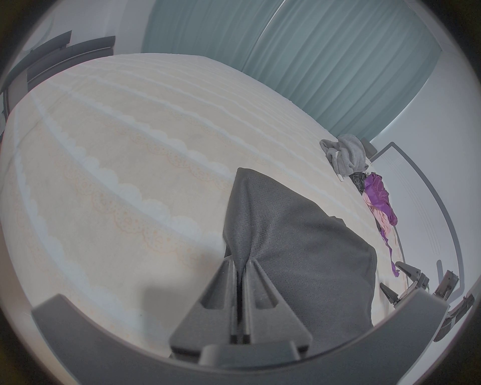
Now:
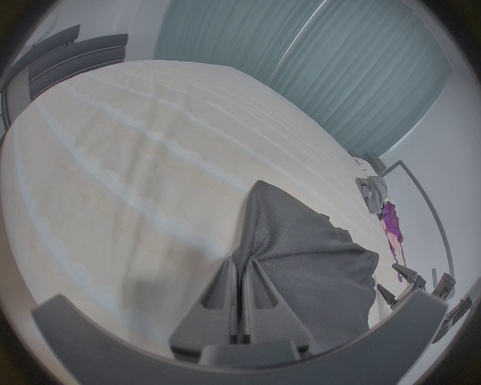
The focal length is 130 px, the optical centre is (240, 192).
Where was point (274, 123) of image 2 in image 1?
[189, 77]
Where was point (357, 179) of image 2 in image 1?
[322, 141]
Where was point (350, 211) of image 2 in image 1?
[269, 144]
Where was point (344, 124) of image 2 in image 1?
[328, 107]
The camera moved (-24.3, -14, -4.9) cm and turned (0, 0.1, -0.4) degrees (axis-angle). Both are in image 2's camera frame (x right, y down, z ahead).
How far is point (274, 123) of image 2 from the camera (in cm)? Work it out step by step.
Same point in image 1: (189, 77)
Lens distortion: too large to triangulate
Depth ≈ 33.5 cm
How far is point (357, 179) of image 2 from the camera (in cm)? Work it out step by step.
Same point in image 1: (322, 141)
Lens distortion: too large to triangulate
Depth ≈ 50.6 cm
